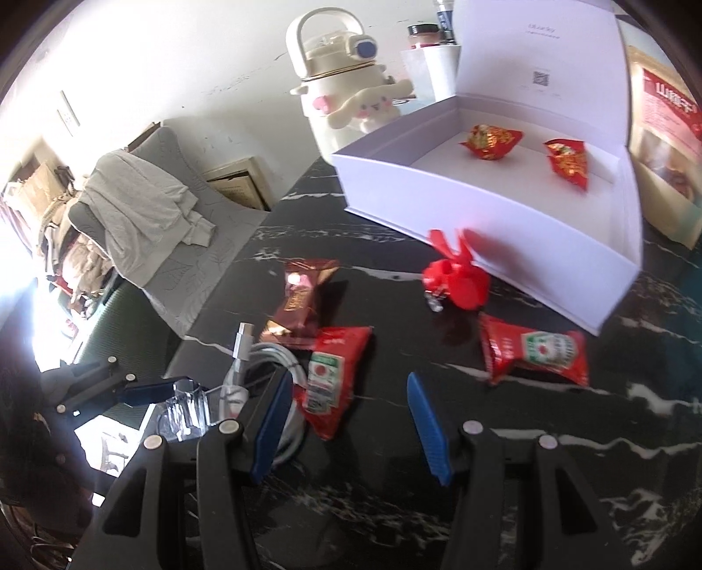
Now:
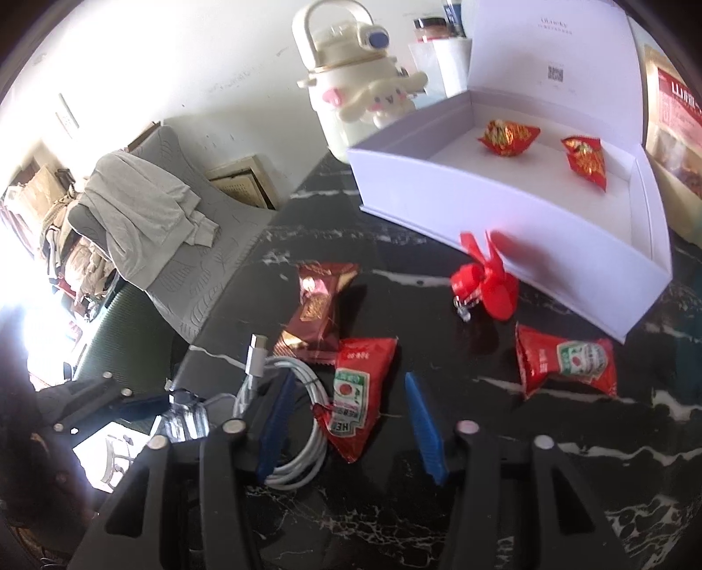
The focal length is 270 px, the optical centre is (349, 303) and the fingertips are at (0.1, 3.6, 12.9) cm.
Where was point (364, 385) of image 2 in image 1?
[337, 367]
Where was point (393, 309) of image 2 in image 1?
[370, 301]
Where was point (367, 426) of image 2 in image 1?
[340, 405]
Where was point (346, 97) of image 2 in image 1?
[334, 105]
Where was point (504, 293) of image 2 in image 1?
[470, 285]
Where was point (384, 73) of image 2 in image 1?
[372, 81]
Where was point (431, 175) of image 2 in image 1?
[411, 179]
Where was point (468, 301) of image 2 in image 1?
[438, 293]
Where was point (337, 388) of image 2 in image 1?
[313, 369]
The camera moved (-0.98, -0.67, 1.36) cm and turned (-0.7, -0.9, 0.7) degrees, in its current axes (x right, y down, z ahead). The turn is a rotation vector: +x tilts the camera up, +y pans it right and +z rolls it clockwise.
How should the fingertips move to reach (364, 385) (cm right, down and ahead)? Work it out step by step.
Same point in image 1: (337, 367)
Lens distortion: small
Without the rotation = (337, 367) rotated by (0.7, 0.9, -0.7) degrees = (342, 364)
Disparity in x = 342 - 364 = -22 px
Pixels from centre = 342 - 349 = -7 px
Depth = (focal length * move right - pixels from centre * move ahead) / disparity = (270 * (-0.98) - (-7) * 1.36) / (-22) = (-264.6 - (-9.52)) / (-22) = -255.08 / (-22) = 11.6 cm
Right of the camera ≈ 0.7 cm
Down from the camera ≈ 3.7 cm
From the fingertips = (right, down, depth) - fingertips = (0.7, 3.7, 11.6) - (0.1, 3.6, 12.9) = (0.6, 0.1, -1.3) cm
Is that point where the fingertips would close? yes
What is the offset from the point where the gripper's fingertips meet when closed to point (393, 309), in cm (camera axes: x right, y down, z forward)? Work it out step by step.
Same point in image 1: (370, 301)
Lens distortion: small
Without the rotation = (370, 301) rotated by (0.7, 0.9, -0.7) degrees = (374, 297)
Disparity in x = 374 - 393 = -19 px
Pixels from centre = 374 - 349 = 25 px
Depth = (focal length * move right - pixels from centre * move ahead) / disparity = (270 * (-0.98) - 25 * 1.36) / (-19) = (-264.6 - 34) / (-19) = -298.6 / (-19) = 15.7 cm
Right of the camera = (x - centre x) * depth / focal length = (393 - 349) * 15.7 / 270 = 2.6 cm
Down from the camera = (y - centre y) * depth / focal length = (309 - 303) * 15.7 / 270 = 0.3 cm
From the fingertips = (right, down, depth) - fingertips = (2.6, 0.3, 15.7) - (0.1, 3.6, 12.9) = (2.5, -3.3, 2.8) cm
Is that point where the fingertips would close? no
